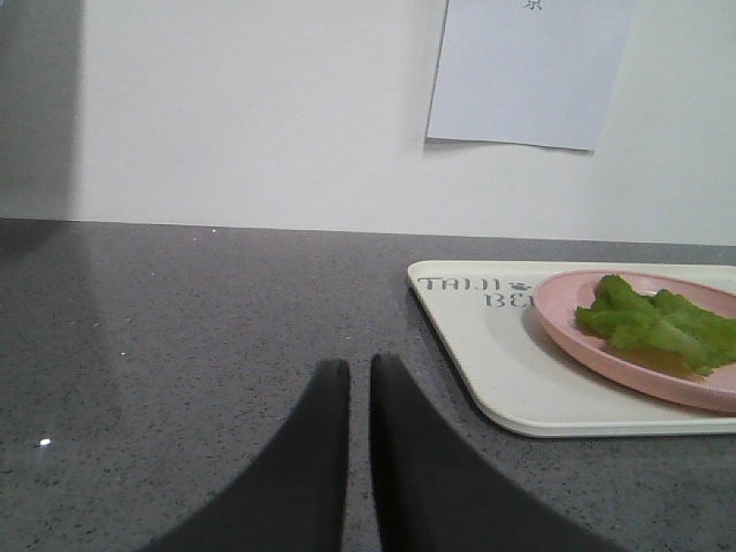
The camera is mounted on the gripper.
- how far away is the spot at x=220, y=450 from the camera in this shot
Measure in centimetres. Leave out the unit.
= 29.6
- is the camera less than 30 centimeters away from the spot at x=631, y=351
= no
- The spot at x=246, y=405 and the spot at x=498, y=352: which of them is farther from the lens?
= spot at x=498, y=352
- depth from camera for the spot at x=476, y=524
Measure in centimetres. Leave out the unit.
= 6.3
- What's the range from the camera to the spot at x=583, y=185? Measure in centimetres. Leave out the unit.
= 69.6
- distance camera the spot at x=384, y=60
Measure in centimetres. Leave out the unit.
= 62.9
